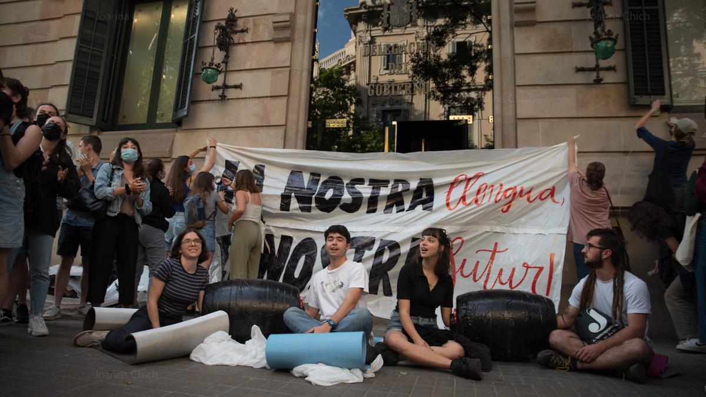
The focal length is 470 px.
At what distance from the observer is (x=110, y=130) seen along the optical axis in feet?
34.0

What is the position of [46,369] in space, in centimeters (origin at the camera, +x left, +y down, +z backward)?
(232, 130, -359)

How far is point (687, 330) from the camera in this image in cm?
557

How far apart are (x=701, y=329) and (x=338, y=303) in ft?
11.5

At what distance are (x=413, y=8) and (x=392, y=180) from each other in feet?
12.4

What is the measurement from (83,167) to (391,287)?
4.28 m

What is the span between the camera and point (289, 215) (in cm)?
748

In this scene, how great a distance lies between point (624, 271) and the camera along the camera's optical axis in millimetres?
4383

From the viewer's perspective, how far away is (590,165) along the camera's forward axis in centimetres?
602

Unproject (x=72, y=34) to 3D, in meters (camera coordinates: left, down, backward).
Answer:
(6.26, -3.67, -10.56)

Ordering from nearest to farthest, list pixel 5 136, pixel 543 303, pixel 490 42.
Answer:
1. pixel 5 136
2. pixel 543 303
3. pixel 490 42

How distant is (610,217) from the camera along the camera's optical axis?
23.6 ft

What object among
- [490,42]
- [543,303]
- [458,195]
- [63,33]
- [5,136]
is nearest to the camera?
[5,136]

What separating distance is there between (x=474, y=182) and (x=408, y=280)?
9.46 feet

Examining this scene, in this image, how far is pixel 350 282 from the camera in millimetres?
4605

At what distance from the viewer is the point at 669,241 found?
580cm

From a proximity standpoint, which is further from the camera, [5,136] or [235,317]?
[235,317]

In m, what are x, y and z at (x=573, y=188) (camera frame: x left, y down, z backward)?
(-2.97, -0.13, -6.35)

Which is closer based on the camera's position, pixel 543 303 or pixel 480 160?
pixel 543 303

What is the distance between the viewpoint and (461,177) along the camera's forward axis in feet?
23.0

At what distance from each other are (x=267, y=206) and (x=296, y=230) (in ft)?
2.10

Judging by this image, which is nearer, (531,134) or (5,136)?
(5,136)

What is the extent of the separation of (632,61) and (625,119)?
94cm
